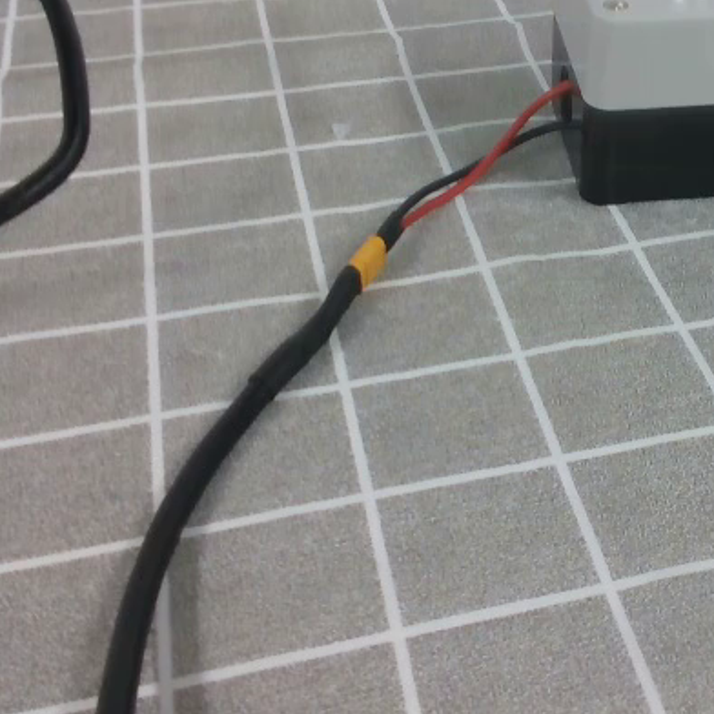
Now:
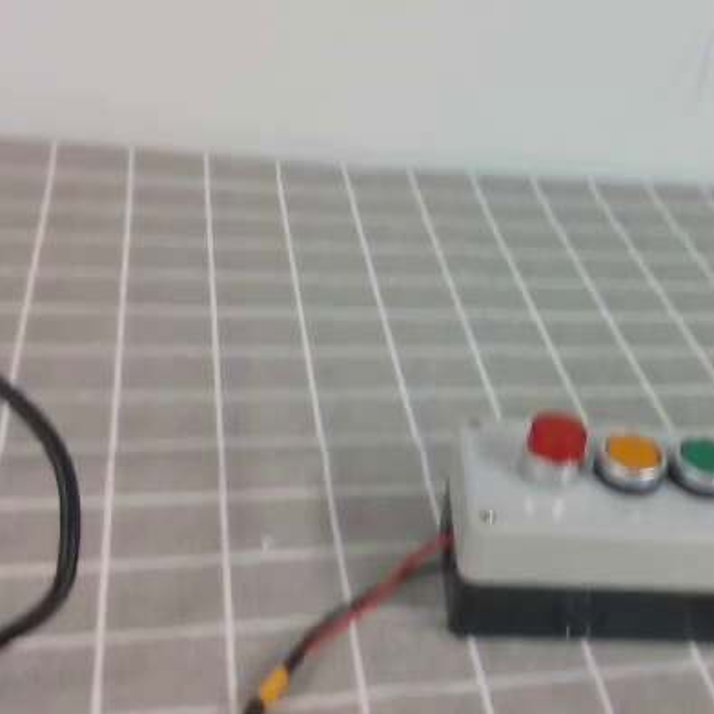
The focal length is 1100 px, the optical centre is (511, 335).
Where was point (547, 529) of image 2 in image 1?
[699, 14]
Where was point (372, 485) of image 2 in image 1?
[460, 67]
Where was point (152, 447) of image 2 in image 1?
[185, 53]
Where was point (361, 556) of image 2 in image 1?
[458, 133]
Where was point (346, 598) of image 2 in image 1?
[447, 172]
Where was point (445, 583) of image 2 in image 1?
[568, 145]
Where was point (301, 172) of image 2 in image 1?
out of view
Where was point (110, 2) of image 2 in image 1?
out of view
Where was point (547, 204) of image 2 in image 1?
out of view
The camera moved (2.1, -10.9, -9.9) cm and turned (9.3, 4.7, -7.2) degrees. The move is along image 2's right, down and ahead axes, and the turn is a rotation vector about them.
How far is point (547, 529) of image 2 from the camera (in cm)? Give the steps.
Same point in image 1: (699, 14)
Lens distortion: small
Corrected for the turn = (699, 14) rotated by (-9.3, -4.7, 7.2) degrees = (629, 222)
Disparity in y = 222 − 529 = -307 px
Pixels from centre = 222 − 335 = -113 px
Depth = (focal length × move down − pixels from centre × move ahead) ÷ disparity = (1100 × (-10.9) − (-113) × (-9.9)) ÷ (-307) = (-11990 − 1118.7) ÷ (-307) = -13108.7 ÷ (-307) = 42.7 cm
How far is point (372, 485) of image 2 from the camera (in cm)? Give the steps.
Same point in image 1: (460, 67)
Lens distortion: small
Corrected for the turn = (460, 67) rotated by (-9.3, -4.7, 7.2) degrees = (394, 239)
Disparity in y = 239 − 485 = -246 px
Pixels from centre = 239 − 335 = -96 px
Depth = (focal length × move down − pixels from centre × move ahead) ÷ disparity = (1100 × (-10.9) − (-96) × (-9.9)) ÷ (-246) = (-11990 − 950.4) ÷ (-246) = -12940.4 ÷ (-246) = 52.6 cm
